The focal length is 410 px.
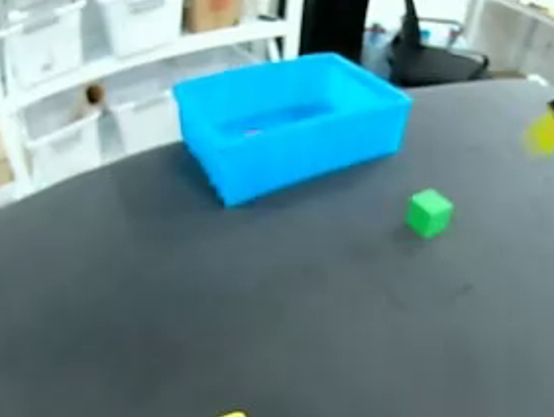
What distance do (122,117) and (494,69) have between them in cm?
264.3

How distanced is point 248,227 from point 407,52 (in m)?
1.487

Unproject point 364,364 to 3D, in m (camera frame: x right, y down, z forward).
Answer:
(0.058, 0.109, 0.270)

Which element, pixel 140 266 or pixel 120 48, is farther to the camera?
pixel 120 48

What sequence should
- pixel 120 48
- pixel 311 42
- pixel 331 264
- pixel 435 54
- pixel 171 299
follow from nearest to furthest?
pixel 171 299, pixel 331 264, pixel 120 48, pixel 435 54, pixel 311 42

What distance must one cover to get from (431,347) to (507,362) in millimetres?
63

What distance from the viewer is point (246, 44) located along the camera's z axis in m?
1.895

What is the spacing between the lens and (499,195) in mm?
423

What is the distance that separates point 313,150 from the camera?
16.45 inches

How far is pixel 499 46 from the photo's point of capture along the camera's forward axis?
8.754 feet

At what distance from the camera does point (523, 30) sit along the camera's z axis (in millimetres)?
2603

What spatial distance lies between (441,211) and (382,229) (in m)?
0.058

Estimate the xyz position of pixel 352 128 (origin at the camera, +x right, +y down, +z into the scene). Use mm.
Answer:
(76, -84, 426)

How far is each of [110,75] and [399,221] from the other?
1.454 m

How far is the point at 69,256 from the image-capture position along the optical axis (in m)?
0.360

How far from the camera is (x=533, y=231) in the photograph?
0.377 m

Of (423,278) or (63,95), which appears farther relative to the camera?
(63,95)

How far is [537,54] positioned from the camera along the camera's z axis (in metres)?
2.574

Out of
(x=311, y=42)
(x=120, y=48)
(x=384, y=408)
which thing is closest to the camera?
(x=384, y=408)

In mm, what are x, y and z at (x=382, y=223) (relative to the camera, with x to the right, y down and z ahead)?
(100, 14, 386)

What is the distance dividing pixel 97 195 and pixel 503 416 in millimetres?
440

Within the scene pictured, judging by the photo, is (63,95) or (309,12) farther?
(309,12)

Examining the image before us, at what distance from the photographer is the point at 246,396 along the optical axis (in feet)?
0.834
